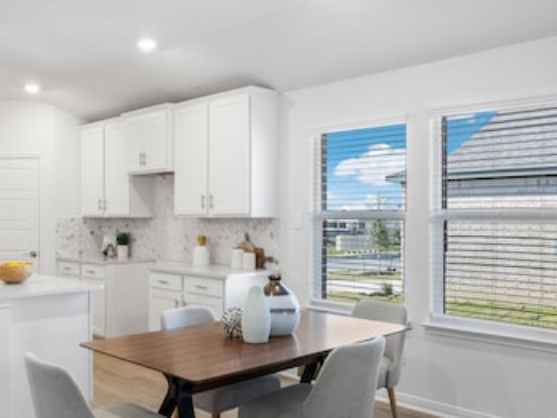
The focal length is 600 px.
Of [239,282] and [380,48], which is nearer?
[380,48]

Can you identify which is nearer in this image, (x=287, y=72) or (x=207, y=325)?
(x=207, y=325)

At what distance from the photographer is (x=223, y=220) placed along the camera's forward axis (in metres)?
5.83

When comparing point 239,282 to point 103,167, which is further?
point 103,167

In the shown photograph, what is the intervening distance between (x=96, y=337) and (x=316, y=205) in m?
2.80

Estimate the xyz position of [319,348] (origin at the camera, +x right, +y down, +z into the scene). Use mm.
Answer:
(184, 647, 2817)

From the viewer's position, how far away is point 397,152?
181 inches

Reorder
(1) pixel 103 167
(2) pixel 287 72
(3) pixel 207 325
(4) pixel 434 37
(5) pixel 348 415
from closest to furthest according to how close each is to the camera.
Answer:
(5) pixel 348 415, (3) pixel 207 325, (4) pixel 434 37, (2) pixel 287 72, (1) pixel 103 167

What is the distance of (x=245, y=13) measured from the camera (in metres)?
3.88

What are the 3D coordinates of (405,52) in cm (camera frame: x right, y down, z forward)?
(85, -107, 425)

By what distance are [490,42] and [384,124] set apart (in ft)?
3.07

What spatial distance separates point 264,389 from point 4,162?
4.52 meters

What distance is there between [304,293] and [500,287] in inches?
62.9

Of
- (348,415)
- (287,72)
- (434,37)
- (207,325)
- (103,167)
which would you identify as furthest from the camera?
(103,167)

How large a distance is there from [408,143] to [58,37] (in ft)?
8.74

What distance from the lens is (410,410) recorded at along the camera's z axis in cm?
431

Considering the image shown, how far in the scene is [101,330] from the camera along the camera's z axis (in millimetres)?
6105

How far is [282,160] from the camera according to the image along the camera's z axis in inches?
207

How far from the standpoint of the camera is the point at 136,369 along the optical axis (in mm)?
5188

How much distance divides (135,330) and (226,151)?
223 cm

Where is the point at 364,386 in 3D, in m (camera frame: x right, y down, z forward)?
(0.36, 0.77, 2.63)

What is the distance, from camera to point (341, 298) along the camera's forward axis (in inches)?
196

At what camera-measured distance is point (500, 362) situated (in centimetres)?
398
